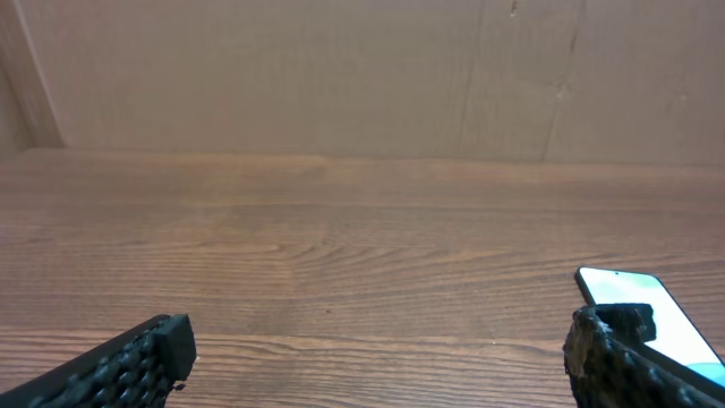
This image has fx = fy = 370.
Prompt: How far apart sideways are the gripper tips and the phone near (610,287), and in what direction?
Response: 23.4 centimetres right.

Prompt: How far does the arm still need to advance before the fingertips are even with the phone near (610,287)?
Response: ~20.6 centimetres.

